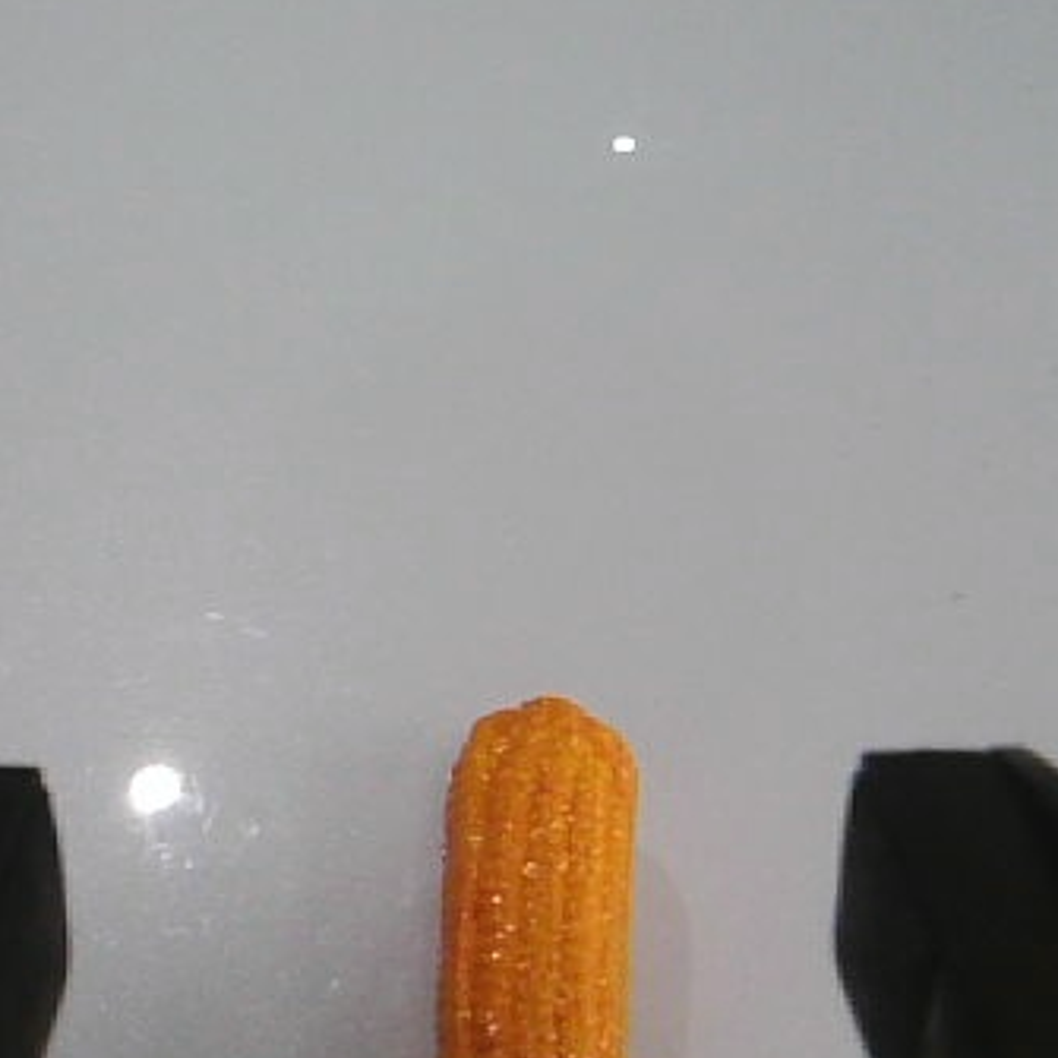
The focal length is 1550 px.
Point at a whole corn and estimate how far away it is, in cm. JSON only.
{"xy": [541, 797], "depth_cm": 36.4}
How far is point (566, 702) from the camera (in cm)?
38.6
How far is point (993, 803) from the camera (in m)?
0.10
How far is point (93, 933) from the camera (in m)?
0.40
